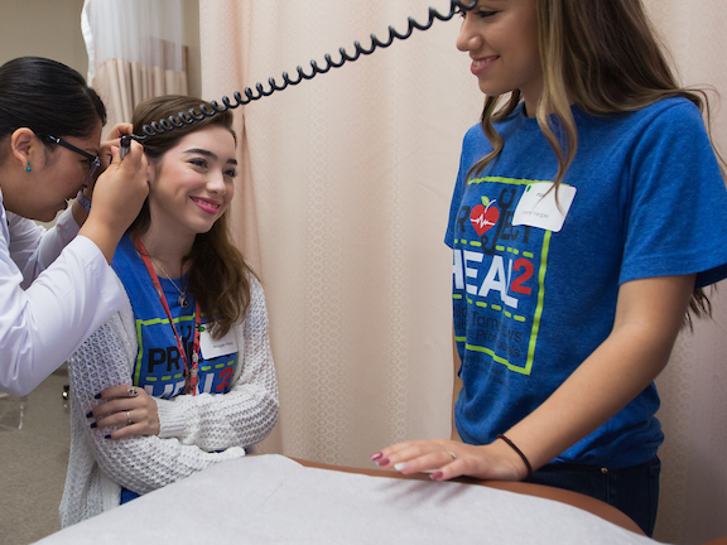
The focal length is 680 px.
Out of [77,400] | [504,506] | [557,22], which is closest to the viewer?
[504,506]

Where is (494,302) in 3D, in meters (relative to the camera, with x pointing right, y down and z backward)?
(0.16, 0.04, -0.95)

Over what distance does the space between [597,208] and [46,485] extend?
7.29ft

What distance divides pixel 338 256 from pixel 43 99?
2.69 feet

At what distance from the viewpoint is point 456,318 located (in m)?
1.07

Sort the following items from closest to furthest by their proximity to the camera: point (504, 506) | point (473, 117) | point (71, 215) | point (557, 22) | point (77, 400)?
1. point (504, 506)
2. point (557, 22)
3. point (77, 400)
4. point (71, 215)
5. point (473, 117)

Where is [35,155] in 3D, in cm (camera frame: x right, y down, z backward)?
(-53, -19, -100)

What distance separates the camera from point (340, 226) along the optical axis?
1.64 meters

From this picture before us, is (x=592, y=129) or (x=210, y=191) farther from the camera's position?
(x=210, y=191)

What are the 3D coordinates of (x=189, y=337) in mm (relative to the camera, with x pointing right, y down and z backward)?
(-314, 116, -1173)

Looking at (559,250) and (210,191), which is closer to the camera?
(559,250)

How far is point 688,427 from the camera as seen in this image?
1.33 metres

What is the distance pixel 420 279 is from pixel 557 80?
761mm

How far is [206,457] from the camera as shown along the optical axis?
105cm

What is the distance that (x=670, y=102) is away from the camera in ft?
2.82

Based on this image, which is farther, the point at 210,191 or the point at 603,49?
the point at 210,191

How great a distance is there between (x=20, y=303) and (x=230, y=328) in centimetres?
48

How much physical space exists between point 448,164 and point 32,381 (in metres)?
1.00

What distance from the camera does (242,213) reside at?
1.73 meters

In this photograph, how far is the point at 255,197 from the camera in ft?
5.59

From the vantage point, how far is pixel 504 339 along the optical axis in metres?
0.94

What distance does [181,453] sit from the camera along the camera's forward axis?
1025mm

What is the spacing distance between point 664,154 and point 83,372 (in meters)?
0.84
